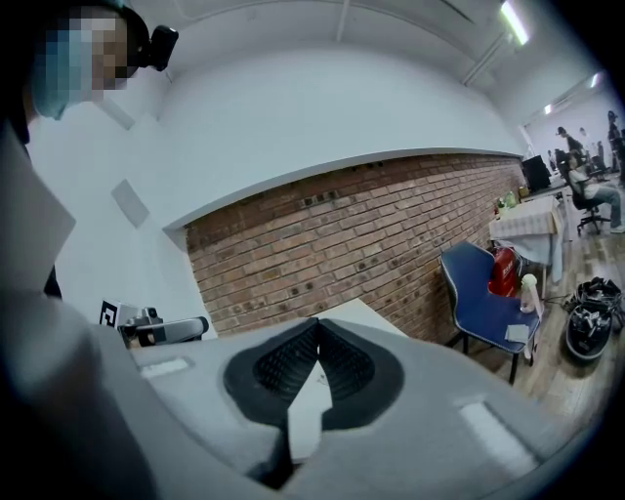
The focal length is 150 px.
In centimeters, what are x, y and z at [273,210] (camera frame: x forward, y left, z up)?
(75.4, 22.1, 19.1)

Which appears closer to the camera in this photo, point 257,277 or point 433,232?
point 257,277

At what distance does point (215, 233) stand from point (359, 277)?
2.684 feet

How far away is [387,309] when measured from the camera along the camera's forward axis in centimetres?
75.8

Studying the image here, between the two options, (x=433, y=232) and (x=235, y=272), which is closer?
(x=235, y=272)

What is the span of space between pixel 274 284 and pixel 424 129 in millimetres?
1401

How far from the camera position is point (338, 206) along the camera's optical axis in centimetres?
78.3

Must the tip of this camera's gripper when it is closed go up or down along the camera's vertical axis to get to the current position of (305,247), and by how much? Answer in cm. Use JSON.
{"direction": "up", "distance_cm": 4.9}

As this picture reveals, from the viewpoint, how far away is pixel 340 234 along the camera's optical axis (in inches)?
30.34

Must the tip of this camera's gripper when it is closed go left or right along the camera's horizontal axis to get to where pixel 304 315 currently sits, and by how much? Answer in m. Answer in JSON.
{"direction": "left", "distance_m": 0.052}

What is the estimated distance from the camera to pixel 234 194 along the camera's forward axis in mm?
615

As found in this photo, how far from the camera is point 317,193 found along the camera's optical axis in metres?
0.78

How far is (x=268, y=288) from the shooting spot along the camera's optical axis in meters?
0.72

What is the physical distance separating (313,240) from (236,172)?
19.74 inches

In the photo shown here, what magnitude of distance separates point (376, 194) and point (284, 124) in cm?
64.0

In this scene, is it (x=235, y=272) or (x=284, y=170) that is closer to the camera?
(x=284, y=170)

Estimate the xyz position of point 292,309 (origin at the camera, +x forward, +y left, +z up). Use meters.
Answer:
(0.718, 0.119, -0.319)

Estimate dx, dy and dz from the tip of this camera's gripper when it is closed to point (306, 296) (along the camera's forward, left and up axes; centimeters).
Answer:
(62.3, 4.2, -20.0)

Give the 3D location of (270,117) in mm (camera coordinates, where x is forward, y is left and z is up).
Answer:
(634, 248, 699)

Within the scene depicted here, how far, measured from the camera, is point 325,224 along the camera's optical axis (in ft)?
2.52

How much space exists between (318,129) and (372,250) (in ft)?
2.31

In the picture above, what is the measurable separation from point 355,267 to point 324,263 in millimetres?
168

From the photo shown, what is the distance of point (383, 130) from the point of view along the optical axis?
690 millimetres

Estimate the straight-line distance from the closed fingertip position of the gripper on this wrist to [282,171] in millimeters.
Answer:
661

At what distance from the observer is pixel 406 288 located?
777mm
